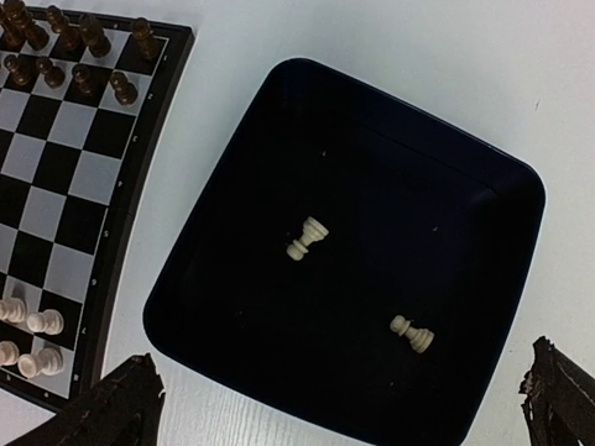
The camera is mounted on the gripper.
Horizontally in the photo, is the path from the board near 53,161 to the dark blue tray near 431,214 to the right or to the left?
right
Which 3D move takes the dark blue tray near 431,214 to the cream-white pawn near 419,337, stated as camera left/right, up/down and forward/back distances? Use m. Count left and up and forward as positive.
(0.013, -0.073, -0.040)
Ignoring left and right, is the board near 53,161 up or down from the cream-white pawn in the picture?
up
